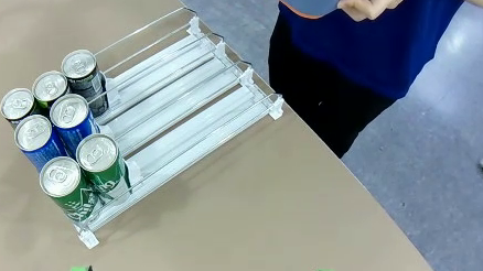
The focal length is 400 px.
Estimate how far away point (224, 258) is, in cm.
55.5
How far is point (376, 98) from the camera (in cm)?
74.8
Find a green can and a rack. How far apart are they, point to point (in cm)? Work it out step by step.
Green can: at (61, 180), depth ≈ 45.2 cm
Rack: at (181, 93), depth ≈ 66.0 cm
Difference across the image ≈ 19.5 cm
Depth difference = 66.0 - 45.2 = 20.8 cm
Total distance = √(difference across the image² + depth difference²) = √(19.5² + 20.8²) = 28.5 cm
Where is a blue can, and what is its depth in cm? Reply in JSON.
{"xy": [36, 139], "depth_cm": 47.3}
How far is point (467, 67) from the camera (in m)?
1.802
